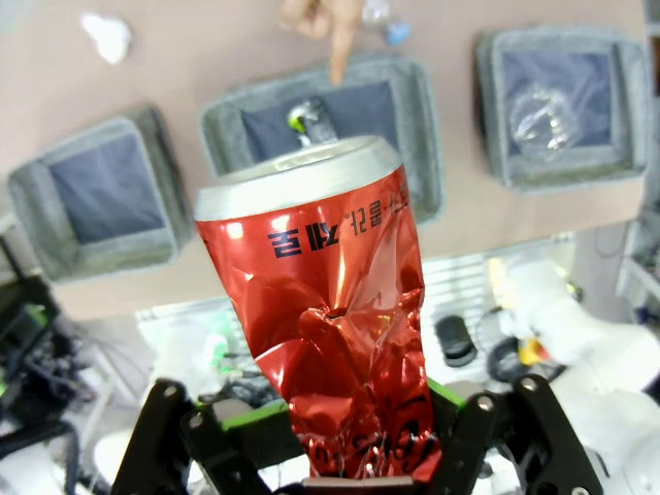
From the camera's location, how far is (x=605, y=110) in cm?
46.7

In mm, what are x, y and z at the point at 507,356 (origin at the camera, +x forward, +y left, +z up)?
(903, -476, -265)

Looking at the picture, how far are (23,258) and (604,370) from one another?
2.285m

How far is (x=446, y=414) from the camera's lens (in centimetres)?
11.0

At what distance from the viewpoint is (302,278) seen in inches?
3.51

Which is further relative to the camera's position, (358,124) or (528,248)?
(528,248)

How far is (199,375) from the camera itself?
0.775 m

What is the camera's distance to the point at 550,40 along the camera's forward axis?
415mm

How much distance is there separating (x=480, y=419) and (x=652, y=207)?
6.553 feet

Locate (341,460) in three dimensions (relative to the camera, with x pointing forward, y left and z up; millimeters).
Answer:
(101, -4, -60)

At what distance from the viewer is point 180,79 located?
0.466m

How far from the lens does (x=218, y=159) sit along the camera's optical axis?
469 mm

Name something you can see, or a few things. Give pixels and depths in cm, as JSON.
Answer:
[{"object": "red can", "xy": [330, 310], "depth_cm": 9.2}]

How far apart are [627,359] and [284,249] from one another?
633mm

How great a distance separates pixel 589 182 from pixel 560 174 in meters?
0.049

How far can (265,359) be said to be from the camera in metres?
0.099

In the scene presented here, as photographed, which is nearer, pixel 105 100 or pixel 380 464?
pixel 380 464

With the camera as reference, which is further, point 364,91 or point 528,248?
point 528,248
